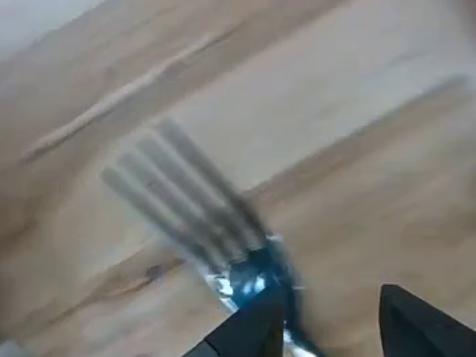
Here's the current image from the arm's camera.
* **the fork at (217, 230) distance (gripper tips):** 44 mm
